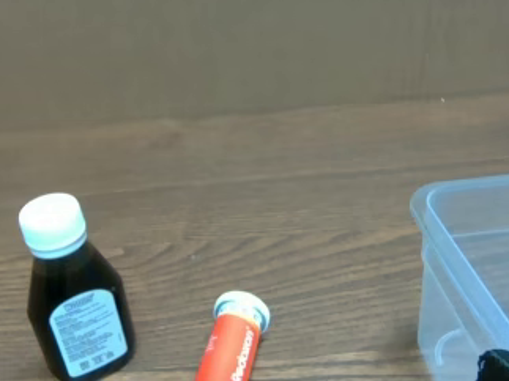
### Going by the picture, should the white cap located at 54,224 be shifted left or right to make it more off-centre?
Left

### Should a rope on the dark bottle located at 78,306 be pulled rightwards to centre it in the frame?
Yes

